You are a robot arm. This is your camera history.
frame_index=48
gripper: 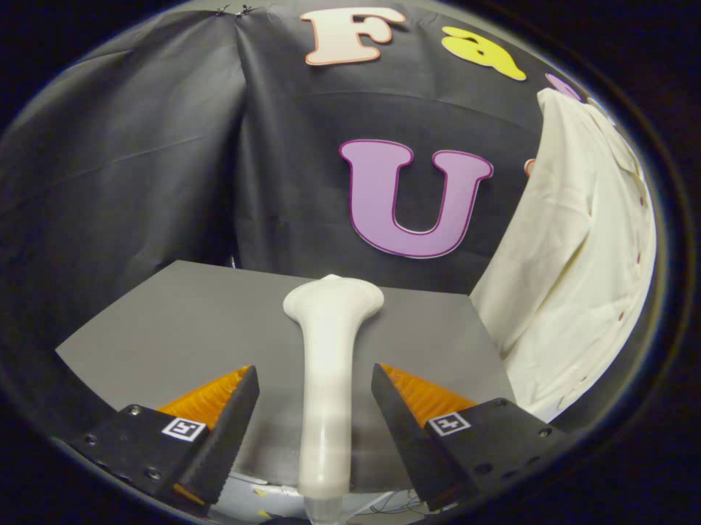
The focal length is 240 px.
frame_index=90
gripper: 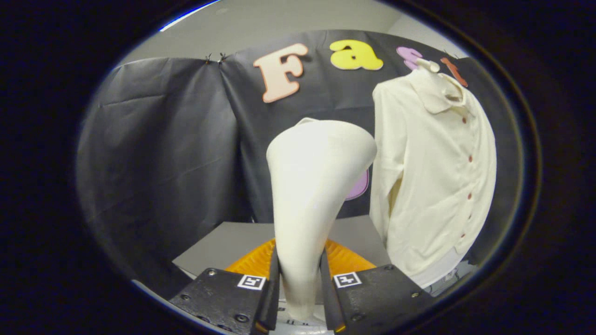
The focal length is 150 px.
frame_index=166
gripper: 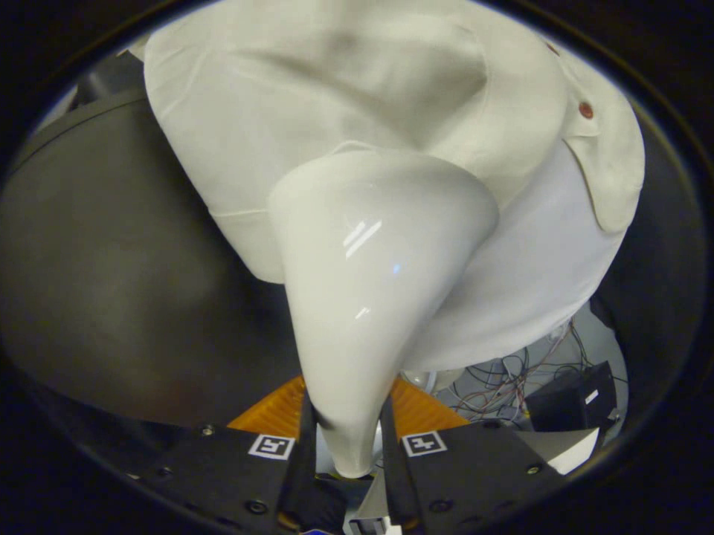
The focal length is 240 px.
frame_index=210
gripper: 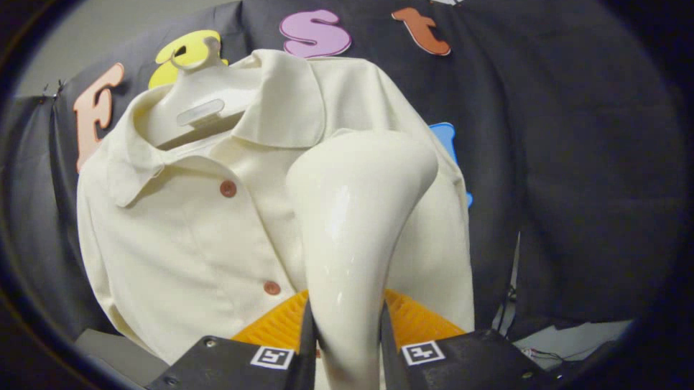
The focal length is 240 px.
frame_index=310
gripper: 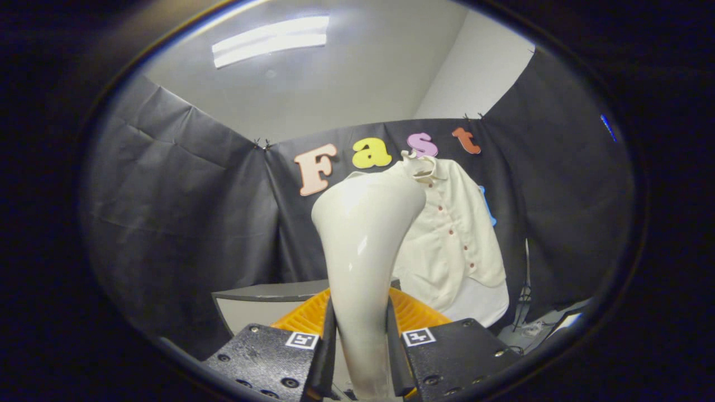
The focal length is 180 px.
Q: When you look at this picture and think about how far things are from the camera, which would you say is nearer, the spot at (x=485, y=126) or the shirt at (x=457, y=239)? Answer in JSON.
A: {"answer": "shirt at (x=457, y=239)"}
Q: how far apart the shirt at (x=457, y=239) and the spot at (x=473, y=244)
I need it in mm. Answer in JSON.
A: {"answer_mm": 68}
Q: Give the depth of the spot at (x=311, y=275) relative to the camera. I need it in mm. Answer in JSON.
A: {"answer_mm": 834}
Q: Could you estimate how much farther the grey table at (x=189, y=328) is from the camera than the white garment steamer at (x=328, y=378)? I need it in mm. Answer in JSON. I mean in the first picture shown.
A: {"answer_mm": 76}
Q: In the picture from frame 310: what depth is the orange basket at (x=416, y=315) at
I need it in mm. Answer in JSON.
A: {"answer_mm": 85}
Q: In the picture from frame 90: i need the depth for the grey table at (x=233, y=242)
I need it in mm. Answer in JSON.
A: {"answer_mm": 375}
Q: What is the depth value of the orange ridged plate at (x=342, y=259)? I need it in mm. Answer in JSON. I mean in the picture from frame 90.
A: {"answer_mm": 87}
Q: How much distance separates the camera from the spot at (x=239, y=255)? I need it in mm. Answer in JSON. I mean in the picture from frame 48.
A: {"answer_mm": 580}
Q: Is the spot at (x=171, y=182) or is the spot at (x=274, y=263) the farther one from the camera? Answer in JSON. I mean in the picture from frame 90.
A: {"answer": "spot at (x=171, y=182)"}
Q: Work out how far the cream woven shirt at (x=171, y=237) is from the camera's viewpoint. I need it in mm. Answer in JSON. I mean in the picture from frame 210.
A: {"answer_mm": 152}
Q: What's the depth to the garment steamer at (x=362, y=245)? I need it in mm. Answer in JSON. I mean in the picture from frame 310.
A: {"answer_mm": 104}
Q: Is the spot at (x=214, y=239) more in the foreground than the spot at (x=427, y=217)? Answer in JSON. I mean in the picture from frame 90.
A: {"answer": false}
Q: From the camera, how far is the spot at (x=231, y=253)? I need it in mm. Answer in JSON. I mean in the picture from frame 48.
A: {"answer_mm": 581}
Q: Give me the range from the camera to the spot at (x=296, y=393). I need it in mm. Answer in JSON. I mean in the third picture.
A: {"answer_mm": 110}
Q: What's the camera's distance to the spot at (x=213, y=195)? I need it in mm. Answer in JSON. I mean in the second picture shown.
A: {"answer_mm": 552}
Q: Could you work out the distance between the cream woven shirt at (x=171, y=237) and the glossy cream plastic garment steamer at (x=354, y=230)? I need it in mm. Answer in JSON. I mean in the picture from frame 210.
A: {"answer_mm": 157}
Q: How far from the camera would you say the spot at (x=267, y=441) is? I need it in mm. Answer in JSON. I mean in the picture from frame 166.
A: {"answer_mm": 57}
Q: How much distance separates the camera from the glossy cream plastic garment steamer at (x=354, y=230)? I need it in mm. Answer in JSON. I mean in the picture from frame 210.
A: {"answer_mm": 106}
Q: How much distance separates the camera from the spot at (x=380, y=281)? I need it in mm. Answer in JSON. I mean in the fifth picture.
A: {"answer_mm": 101}
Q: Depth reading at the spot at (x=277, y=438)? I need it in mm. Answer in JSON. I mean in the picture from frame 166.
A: {"answer_mm": 61}
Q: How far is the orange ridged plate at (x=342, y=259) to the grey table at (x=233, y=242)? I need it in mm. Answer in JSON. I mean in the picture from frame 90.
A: {"answer_mm": 402}
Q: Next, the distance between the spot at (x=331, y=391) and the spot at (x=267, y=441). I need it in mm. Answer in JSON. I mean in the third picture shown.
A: {"answer_mm": 43}
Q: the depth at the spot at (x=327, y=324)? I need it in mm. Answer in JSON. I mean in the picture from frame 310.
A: {"answer_mm": 81}
